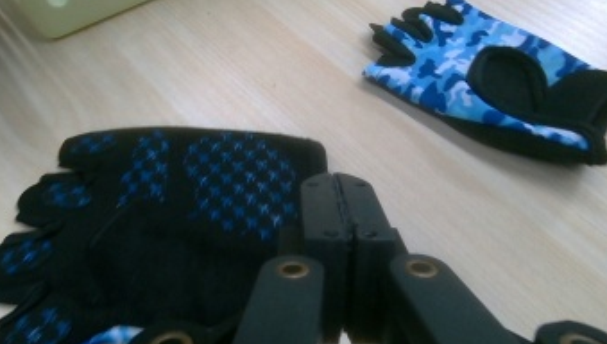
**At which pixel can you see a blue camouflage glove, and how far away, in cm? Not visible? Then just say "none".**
(498, 72), 20.1 cm

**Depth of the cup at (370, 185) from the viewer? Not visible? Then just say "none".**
none

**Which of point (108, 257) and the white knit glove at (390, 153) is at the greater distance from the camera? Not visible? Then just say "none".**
none

